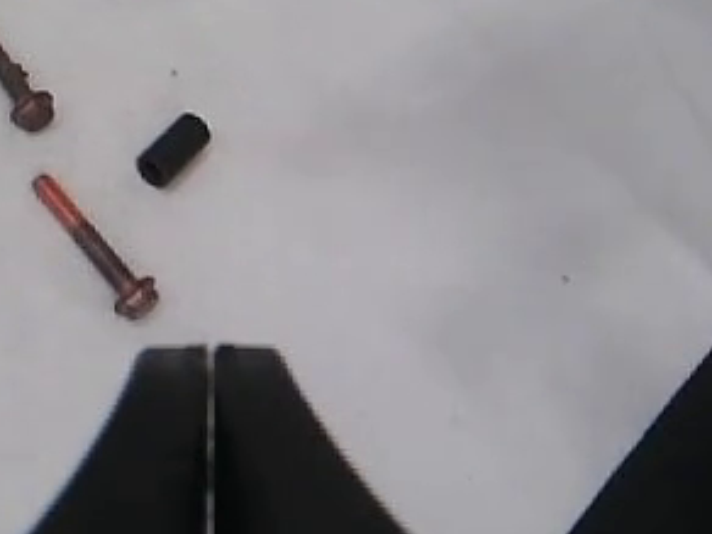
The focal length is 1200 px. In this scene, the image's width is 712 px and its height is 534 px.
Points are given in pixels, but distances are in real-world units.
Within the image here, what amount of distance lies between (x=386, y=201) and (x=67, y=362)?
0.558 feet

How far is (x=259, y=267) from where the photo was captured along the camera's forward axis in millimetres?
510

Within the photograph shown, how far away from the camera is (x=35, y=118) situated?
48.7 centimetres

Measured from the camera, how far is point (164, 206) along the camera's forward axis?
505mm

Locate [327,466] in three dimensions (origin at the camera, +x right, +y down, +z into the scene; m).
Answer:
(-0.002, 0.015, 0.095)

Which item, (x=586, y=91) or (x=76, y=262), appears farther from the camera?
(x=586, y=91)

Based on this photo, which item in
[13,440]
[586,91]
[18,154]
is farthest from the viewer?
[586,91]

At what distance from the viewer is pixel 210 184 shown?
0.519 meters

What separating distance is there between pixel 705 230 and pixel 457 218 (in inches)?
5.35

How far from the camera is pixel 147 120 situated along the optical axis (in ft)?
1.706

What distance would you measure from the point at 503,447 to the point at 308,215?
0.124 m

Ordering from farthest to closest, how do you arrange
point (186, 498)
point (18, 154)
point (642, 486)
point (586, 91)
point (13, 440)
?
point (586, 91) > point (642, 486) > point (18, 154) > point (13, 440) > point (186, 498)

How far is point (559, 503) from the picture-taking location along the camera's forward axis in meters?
0.517

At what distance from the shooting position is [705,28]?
0.697m

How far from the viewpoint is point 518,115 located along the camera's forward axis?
609mm

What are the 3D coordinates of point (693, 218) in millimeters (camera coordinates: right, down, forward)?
(164, -26, 623)

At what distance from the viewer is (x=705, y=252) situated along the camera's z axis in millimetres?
614

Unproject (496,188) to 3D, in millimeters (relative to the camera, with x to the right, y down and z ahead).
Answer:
(66, -37, 581)

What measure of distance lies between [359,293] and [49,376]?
0.140m

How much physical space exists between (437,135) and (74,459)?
0.786ft

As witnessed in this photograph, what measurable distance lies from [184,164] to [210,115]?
0.037 m

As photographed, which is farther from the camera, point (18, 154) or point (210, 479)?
point (18, 154)

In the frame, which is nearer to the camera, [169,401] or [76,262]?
[169,401]
